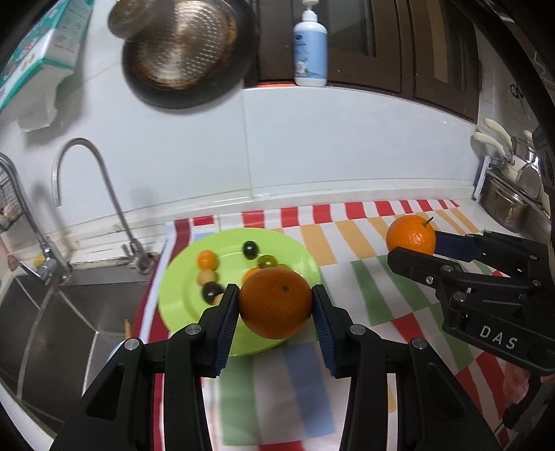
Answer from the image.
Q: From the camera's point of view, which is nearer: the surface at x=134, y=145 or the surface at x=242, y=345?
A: the surface at x=242, y=345
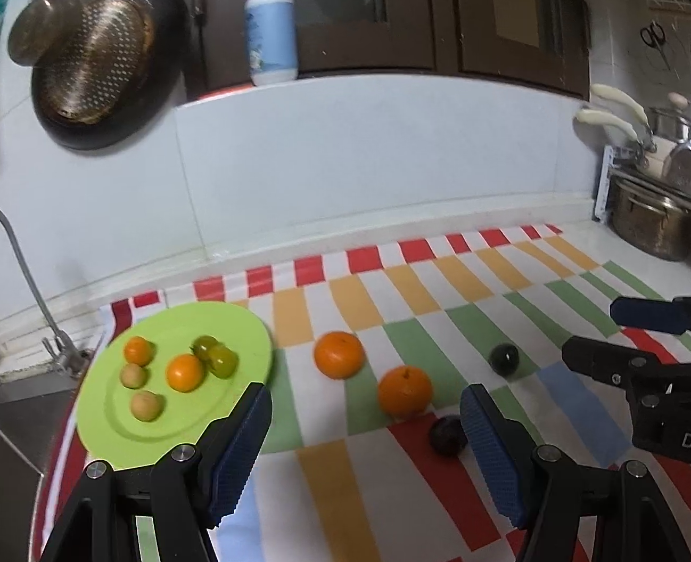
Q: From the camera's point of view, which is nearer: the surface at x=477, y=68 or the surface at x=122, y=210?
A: the surface at x=122, y=210
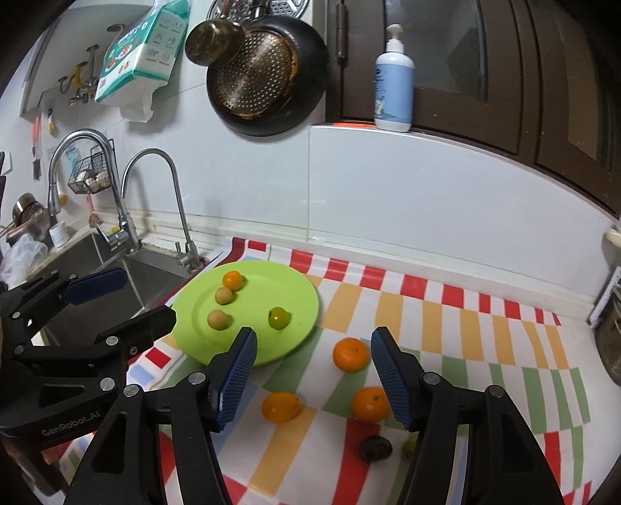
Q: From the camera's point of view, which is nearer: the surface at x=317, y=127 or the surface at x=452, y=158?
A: the surface at x=452, y=158
